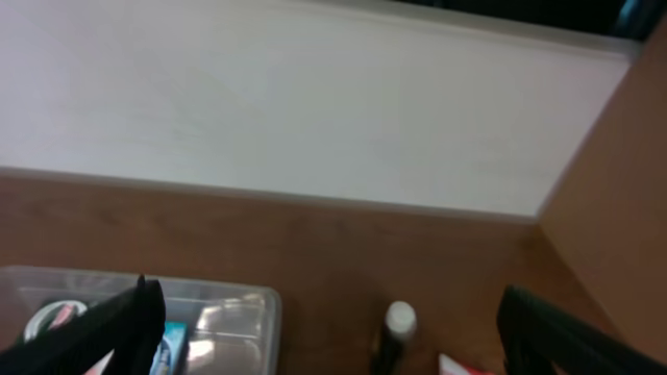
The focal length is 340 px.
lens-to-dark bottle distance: 384mm
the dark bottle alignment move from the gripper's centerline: right by 77mm and down by 234mm
